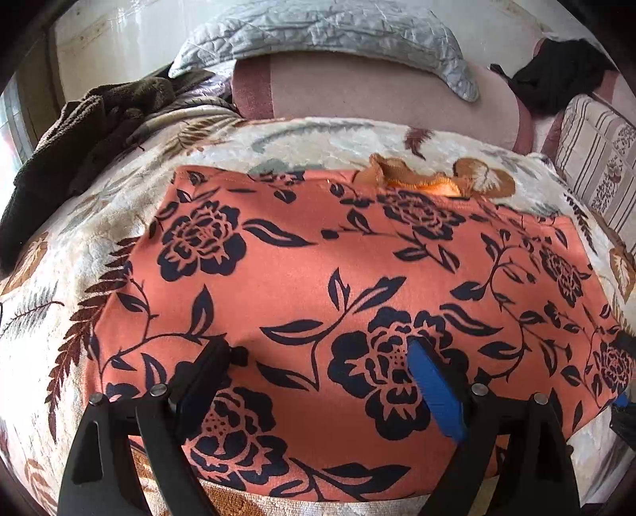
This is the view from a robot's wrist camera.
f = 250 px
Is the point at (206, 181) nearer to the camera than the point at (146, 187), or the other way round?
point at (206, 181)
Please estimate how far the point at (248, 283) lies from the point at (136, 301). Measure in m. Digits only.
0.078
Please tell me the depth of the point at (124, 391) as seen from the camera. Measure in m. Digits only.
0.091
